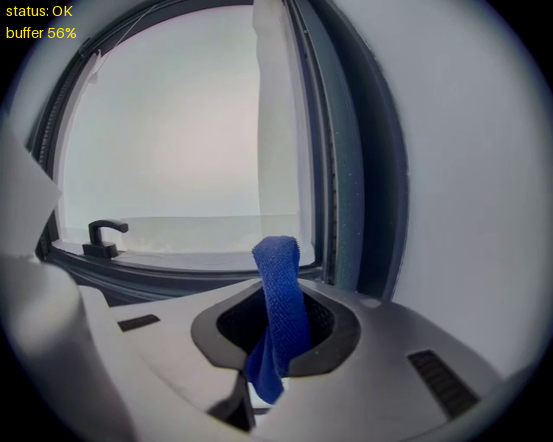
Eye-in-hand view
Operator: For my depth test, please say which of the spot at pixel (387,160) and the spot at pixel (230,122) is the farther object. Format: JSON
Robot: {"answer": "spot at pixel (230,122)"}
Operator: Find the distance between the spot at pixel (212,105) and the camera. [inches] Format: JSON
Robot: {"answer_in": 5.9}
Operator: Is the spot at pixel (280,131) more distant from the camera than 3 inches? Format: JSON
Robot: {"answer": true}
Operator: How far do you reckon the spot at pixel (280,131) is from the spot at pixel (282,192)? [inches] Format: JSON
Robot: {"answer_in": 3.4}
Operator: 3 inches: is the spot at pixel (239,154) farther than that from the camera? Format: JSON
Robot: {"answer": true}
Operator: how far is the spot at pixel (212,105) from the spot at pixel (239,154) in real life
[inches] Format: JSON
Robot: {"answer_in": 3.8}
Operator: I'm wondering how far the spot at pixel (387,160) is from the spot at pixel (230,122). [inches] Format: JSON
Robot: {"answer_in": 7.8}
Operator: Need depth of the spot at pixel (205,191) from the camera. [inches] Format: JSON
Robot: {"answer_in": 6.5}
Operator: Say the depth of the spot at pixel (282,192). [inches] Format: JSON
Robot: {"answer_in": 6.8}
